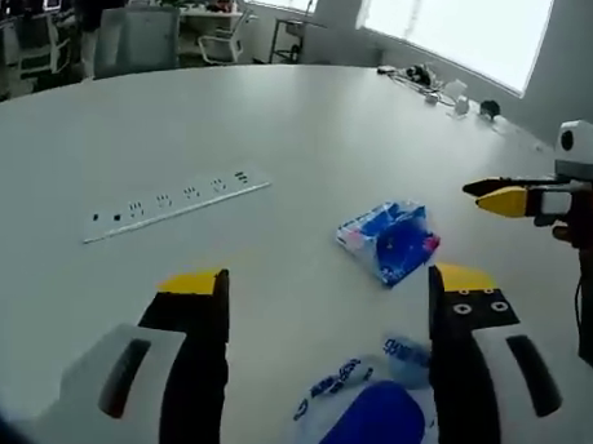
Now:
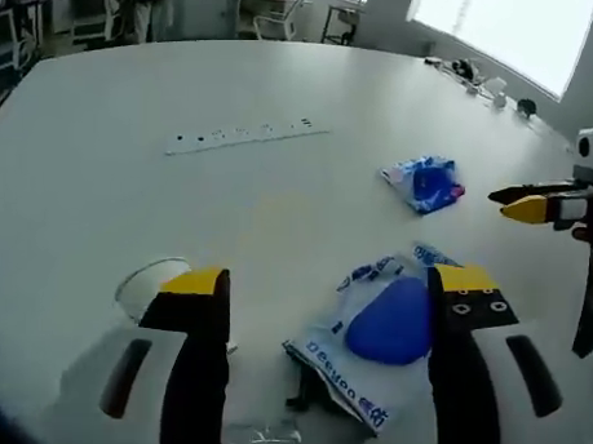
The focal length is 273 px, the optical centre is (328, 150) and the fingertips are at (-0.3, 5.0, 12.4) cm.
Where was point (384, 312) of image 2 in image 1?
[355, 429]
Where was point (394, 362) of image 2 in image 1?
out of view
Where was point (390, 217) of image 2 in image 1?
[353, 294]
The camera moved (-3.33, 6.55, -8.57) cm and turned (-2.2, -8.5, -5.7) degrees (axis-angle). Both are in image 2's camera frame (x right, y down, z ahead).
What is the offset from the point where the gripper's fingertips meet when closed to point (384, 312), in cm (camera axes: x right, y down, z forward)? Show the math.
In image 1: (355, 429)
Lens distortion: too large to triangulate
Depth ≈ 20.6 cm
Right of the camera ≈ 4.9 cm
Down from the camera ≈ 14.3 cm
Offset = (right, down, depth) - fingertips = (4.9, 14.3, 20.6) - (-0.3, 5.0, 12.4) = (5.2, 9.3, 8.2) cm
Between the fingers? no
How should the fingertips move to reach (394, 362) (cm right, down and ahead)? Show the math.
In image 1: out of view, so can't triangulate
Depth ≈ 16.5 cm
Right of the camera ≈ 5.3 cm
Down from the camera ≈ 16.9 cm
Offset = (right, down, depth) - fingertips = (5.3, 16.9, 16.5) - (-0.3, 5.0, 12.4) = (5.6, 11.9, 4.1) cm
Between the fingers? no
